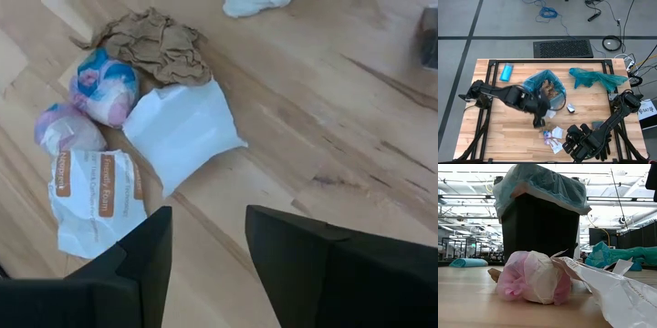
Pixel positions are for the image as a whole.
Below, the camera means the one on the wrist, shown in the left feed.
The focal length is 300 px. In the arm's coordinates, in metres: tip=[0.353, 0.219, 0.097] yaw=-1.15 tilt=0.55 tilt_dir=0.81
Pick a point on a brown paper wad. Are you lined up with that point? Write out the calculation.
Brown paper wad: pixel (157, 45)
Where the gripper would land: (229, 213)
Offset right in the picture: about -0.053 m
Offset up in the picture: about 0.129 m
Picture right, in the arm's axes = (cos(yaw), sin(yaw)) = (cos(-1.15), sin(-1.15)) = (0.408, -0.913)
Picture up, in the arm's axes = (-sin(yaw), cos(yaw)) = (0.913, 0.408)
Move = offset right * picture right + offset up * picture up = -0.053 * (0.408, -0.913) + 0.129 * (0.913, 0.408) = (0.096, 0.101) m
New position = tip + move = (0.353, 0.219) + (0.096, 0.101) = (0.449, 0.320) m
Length of the move = sqrt(0.096^2 + 0.101^2) = 0.139 m
Lined up (within 0.02 m)? 0.139 >= 0.02, so no
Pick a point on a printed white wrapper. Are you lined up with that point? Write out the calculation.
Printed white wrapper: pixel (97, 198)
Where the gripper would land: (229, 213)
Offset right in the picture: about -0.088 m
Offset up in the picture: about 0.010 m
Picture right, in the arm's axes = (cos(yaw), sin(yaw)) = (cos(-1.15), sin(-1.15)) = (0.408, -0.913)
Picture up, in the arm's axes = (-sin(yaw), cos(yaw)) = (0.913, 0.408)
Move = offset right * picture right + offset up * picture up = -0.088 * (0.408, -0.913) + 0.010 * (0.913, 0.408) = (-0.027, 0.084) m
New position = tip + move = (0.353, 0.219) + (-0.027, 0.084) = (0.326, 0.303) m
Length of the move = sqrt((-0.027)^2 + 0.084^2) = 0.088 m
Lined up (within 0.02 m)? 0.088 >= 0.02, so no
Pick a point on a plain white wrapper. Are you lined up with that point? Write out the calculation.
Plain white wrapper: pixel (182, 130)
Where the gripper would land: (229, 213)
Offset right in the picture: about -0.033 m
Offset up in the picture: about 0.059 m
Picture right, in the arm's axes = (cos(yaw), sin(yaw)) = (cos(-1.15), sin(-1.15)) = (0.408, -0.913)
Picture up, in the arm's axes = (-sin(yaw), cos(yaw)) = (0.913, 0.408)
Move = offset right * picture right + offset up * picture up = -0.033 * (0.408, -0.913) + 0.059 * (0.913, 0.408) = (0.040, 0.054) m
New position = tip + move = (0.353, 0.219) + (0.040, 0.054) = (0.393, 0.273) m
Length of the move = sqrt(0.040^2 + 0.054^2) = 0.067 m
Lined up (within 0.02 m)? 0.067 >= 0.02, so no
